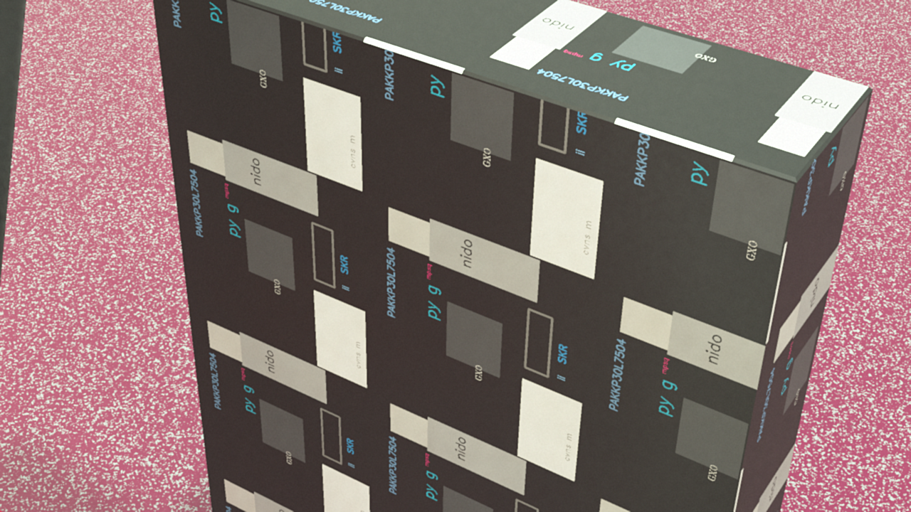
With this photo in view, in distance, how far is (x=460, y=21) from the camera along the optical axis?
40.5 cm

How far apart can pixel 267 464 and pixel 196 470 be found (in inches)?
5.14

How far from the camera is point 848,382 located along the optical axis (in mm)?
704

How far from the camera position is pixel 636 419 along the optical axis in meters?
0.411

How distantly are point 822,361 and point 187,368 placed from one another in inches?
12.46

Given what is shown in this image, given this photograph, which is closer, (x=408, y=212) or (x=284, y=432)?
(x=408, y=212)

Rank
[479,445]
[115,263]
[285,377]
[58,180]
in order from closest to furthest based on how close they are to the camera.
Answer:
[479,445] < [285,377] < [115,263] < [58,180]

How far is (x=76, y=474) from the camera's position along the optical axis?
2.110 feet

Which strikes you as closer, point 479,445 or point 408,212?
point 408,212

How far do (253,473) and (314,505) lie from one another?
2.9cm

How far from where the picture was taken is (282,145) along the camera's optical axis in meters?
0.435

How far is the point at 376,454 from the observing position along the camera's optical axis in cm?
48.7

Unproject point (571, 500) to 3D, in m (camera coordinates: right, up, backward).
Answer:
(0.036, -0.076, -0.444)

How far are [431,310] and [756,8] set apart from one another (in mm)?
671

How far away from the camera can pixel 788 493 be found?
2.108ft

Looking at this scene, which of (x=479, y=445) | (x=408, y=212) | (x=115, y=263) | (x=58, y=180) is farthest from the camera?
(x=58, y=180)

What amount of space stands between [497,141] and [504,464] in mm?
117

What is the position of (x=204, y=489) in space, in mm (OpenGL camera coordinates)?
(-112, -104, -637)

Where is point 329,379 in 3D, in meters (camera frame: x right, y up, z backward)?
(-0.043, -0.042, -0.481)

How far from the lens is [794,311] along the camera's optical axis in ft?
1.274

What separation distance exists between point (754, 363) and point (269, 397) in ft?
0.638

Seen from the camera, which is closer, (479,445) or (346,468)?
(479,445)

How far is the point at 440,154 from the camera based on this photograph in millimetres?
401
